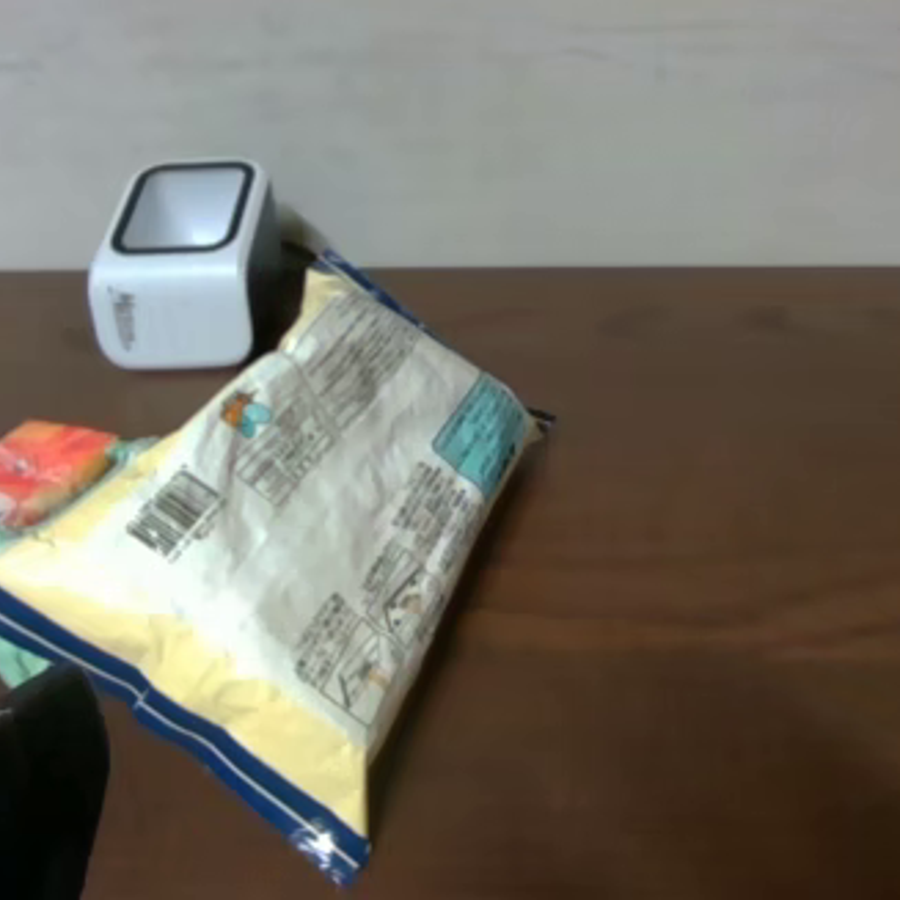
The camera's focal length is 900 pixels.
Input: Robot, is the snack bag at <235, 582> under 87 mm from your finger tips? Yes or no?
Output: No
